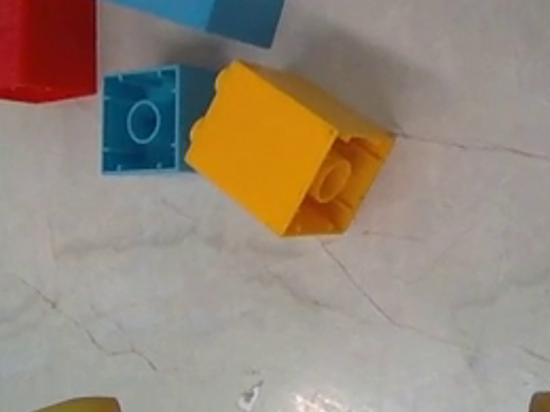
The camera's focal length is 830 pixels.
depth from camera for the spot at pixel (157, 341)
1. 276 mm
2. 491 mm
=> 1
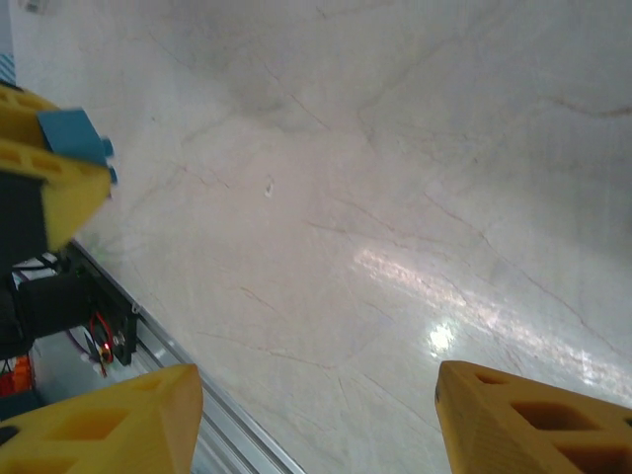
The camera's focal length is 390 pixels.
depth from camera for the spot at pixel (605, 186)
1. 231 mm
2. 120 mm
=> 2
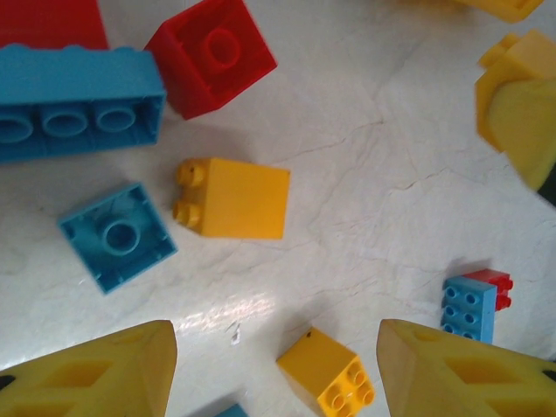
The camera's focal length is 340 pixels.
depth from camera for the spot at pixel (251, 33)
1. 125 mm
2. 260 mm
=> 1
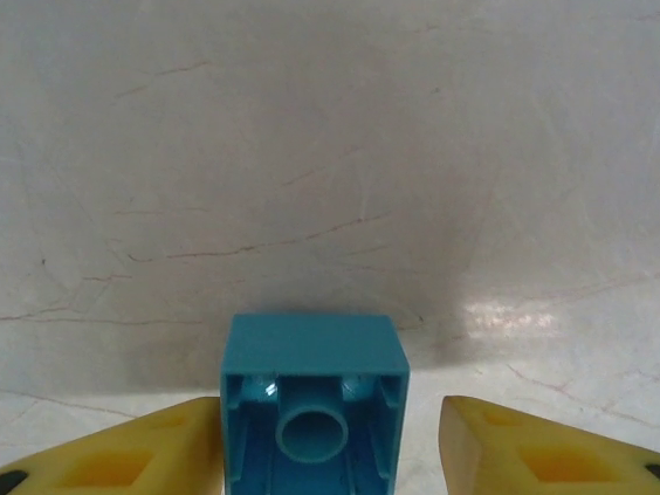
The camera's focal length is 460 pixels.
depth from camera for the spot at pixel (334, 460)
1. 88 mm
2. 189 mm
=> 1
